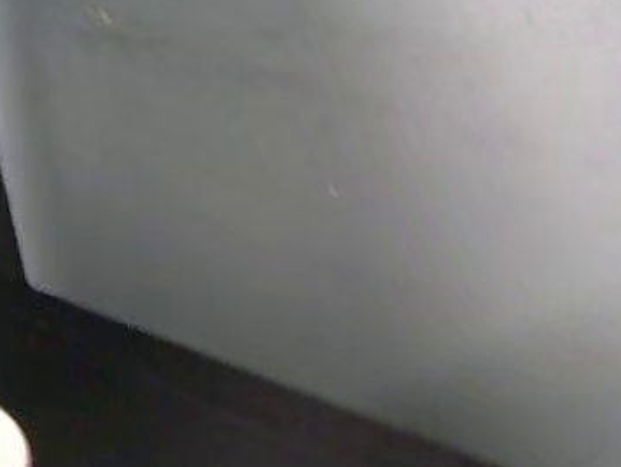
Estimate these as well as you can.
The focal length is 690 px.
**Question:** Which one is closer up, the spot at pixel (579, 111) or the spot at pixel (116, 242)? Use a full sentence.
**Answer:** Between the spot at pixel (579, 111) and the spot at pixel (116, 242), the one that comes first in depth is the spot at pixel (579, 111).

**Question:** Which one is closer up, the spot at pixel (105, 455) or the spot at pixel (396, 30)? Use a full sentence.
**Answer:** Between the spot at pixel (105, 455) and the spot at pixel (396, 30), the one that comes first in depth is the spot at pixel (105, 455).

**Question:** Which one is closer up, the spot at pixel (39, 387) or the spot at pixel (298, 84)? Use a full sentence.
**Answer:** Between the spot at pixel (39, 387) and the spot at pixel (298, 84), the one that comes first in depth is the spot at pixel (39, 387).

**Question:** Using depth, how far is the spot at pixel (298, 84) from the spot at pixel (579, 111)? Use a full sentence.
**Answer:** Measured point to point, the spot at pixel (298, 84) and the spot at pixel (579, 111) are 299 millimeters apart.

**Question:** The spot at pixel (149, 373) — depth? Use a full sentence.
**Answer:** The spot at pixel (149, 373) lies at roughly 479 millimeters from the camera.

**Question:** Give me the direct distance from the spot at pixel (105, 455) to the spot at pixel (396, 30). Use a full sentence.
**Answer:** The direct distance between the spot at pixel (105, 455) and the spot at pixel (396, 30) works out to 474 millimeters.

